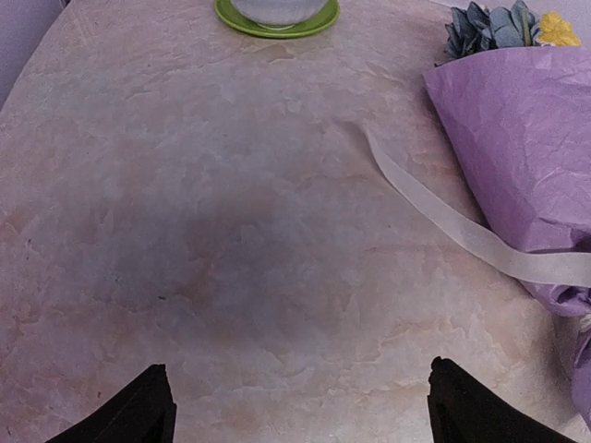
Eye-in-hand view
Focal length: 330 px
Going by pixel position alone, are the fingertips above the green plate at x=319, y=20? No.
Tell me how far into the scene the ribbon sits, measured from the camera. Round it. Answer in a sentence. The ribbon appears at a camera distance of 27 centimetres.
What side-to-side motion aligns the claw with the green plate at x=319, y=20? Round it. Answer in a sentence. Measured sideways from the fingers, the position of the green plate is 3 centimetres right.
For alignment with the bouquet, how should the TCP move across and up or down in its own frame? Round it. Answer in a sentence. For the TCP to aim directly at the bouquet, the required in-plane correction is 16 centimetres right and 6 centimetres up.
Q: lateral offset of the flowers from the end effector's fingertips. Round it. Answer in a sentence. The horizontal offset in the image from the tool tip to the flowers is 17 centimetres right.
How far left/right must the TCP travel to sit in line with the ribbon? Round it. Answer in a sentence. The arm's lateral step to align the jaws with the ribbon is 13 centimetres right.
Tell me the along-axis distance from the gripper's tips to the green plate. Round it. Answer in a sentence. In the gripper's forward direction, the gap from the tips to the green plate measures 33 centimetres.
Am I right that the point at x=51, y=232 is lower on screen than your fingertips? No.
